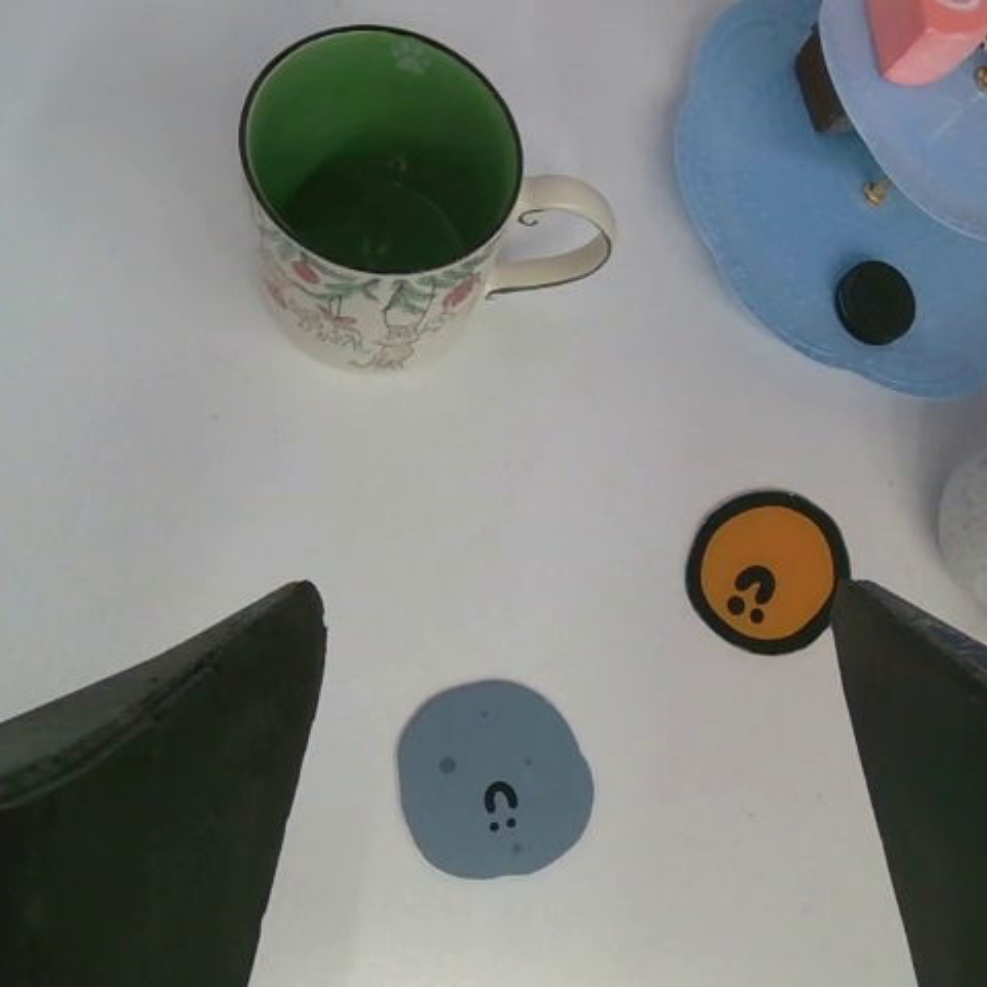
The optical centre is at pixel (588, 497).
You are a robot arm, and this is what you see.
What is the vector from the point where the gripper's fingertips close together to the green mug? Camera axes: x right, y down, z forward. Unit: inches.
(-3.6, -6.7, 9.6)
